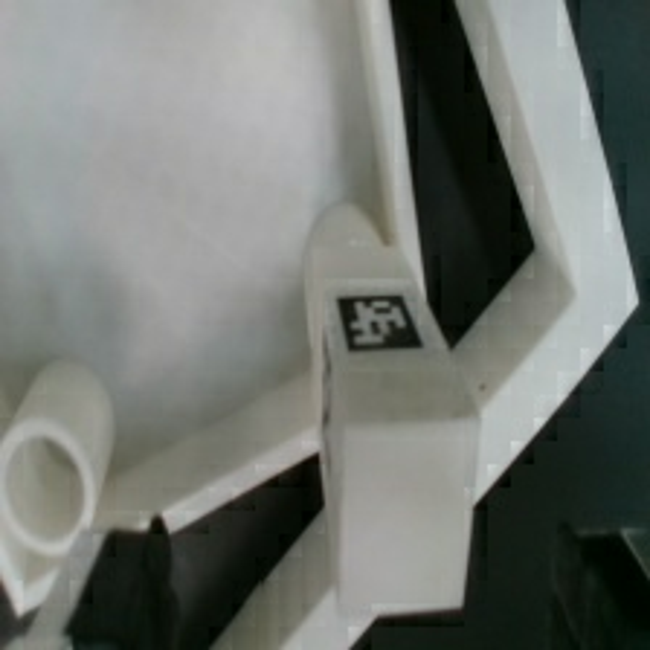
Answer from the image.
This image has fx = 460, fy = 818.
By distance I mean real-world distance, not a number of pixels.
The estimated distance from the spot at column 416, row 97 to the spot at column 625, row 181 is 0.094 m.
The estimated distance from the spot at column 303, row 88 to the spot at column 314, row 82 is 0.004 m.
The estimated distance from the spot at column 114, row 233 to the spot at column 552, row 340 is 0.164 m.
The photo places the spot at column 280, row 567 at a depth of 0.215 m.
